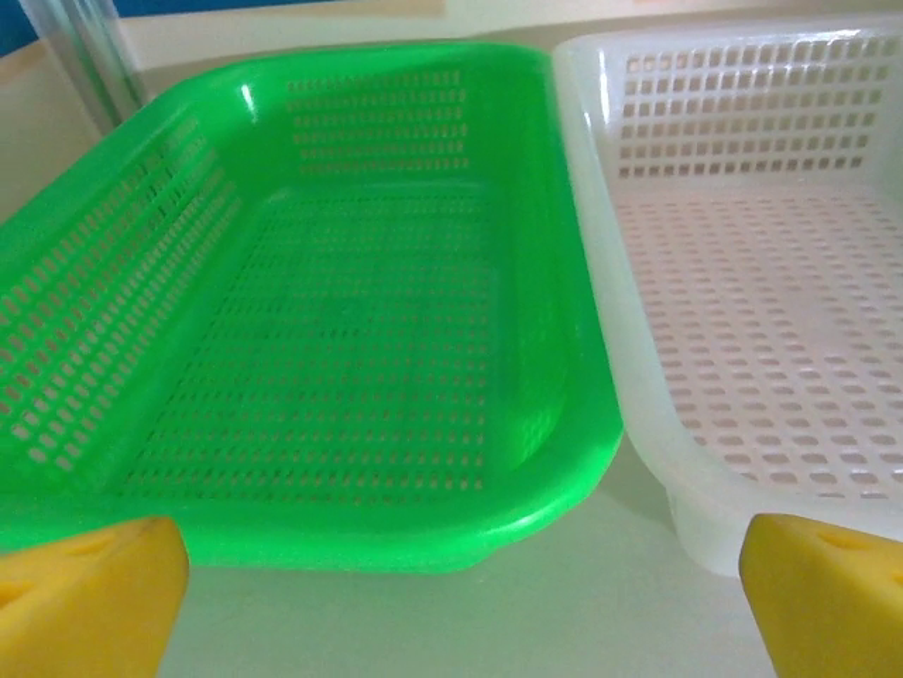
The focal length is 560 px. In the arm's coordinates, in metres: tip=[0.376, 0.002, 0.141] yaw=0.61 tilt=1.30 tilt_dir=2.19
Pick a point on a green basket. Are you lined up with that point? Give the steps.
Green basket: pixel (299, 324)
Going straight down, the gripper lands: below the picture
Offset right in the picture: about -0.100 m
Offset up in the picture: about 0.206 m
Picture right, in the arm's axes = (cos(yaw), sin(yaw)) = (cos(0.61), sin(0.61)) = (0.820, 0.573)
Picture up, in the arm's axes = (-sin(yaw), cos(yaw)) = (-0.573, 0.820)
Move = offset right * picture right + offset up * picture up = -0.100 * (0.820, 0.573) + 0.206 * (-0.573, 0.820) = (-0.200, 0.112) m
Target = tip + move = (0.376, 0.002) + (-0.200, 0.112) = (0.176, 0.114) m
Length of the move = sqrt((-0.200)^2 + 0.112^2) = 0.229 m
Lined up (within 0.02 m)? 0.229 >= 0.02, so no
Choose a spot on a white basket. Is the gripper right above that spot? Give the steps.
White basket: pixel (744, 144)
Going straight down, the gripper lands: below the picture
Offset right in the picture: about 0.194 m
Offset up in the picture: about 0.323 m
Picture right, in the arm's axes = (cos(yaw), sin(yaw)) = (cos(0.61), sin(0.61)) = (0.820, 0.573)
Picture up, in the arm's axes = (-sin(yaw), cos(yaw)) = (-0.573, 0.820)
Move = offset right * picture right + offset up * picture up = 0.194 * (0.820, 0.573) + 0.323 * (-0.573, 0.820) = (-0.026, 0.376) m
Target = tip + move = (0.376, 0.002) + (-0.026, 0.376) = (0.350, 0.378) m
Length of the move = sqrt((-0.026)^2 + 0.376^2) = 0.377 m
Lined up (within 0.02 m)? 0.377 >= 0.02, so no
